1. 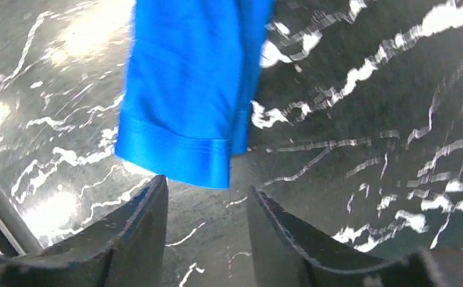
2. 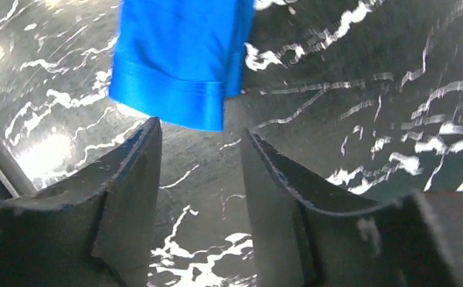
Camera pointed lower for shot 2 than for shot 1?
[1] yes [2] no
1
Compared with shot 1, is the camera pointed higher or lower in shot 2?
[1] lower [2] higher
1
